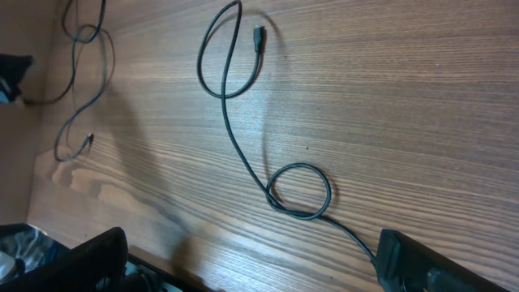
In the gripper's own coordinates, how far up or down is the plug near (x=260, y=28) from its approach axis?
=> Up 2.6 inches.
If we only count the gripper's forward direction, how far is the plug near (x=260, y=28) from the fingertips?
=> Approx. 14.7 inches.
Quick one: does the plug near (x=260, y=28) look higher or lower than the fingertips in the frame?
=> Higher.
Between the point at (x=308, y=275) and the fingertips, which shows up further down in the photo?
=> The point at (x=308, y=275).
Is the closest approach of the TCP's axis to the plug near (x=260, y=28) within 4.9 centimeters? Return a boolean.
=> False
